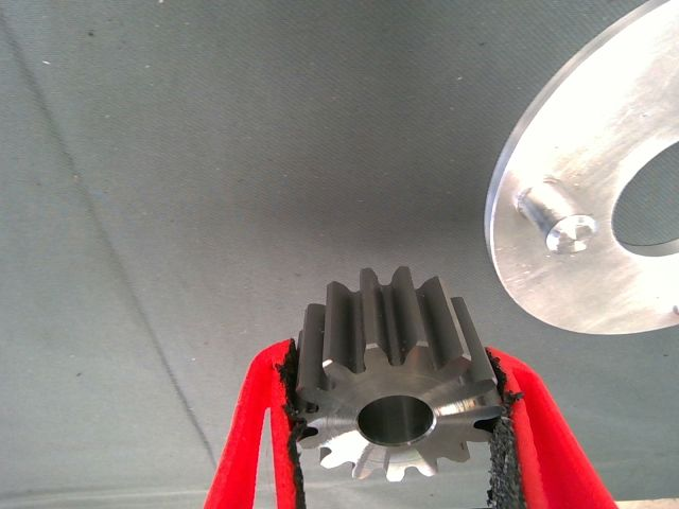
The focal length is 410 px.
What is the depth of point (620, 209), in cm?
14.9
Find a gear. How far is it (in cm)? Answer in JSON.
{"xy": [397, 384], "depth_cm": 7.7}
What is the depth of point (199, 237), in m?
0.151
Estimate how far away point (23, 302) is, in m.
0.166
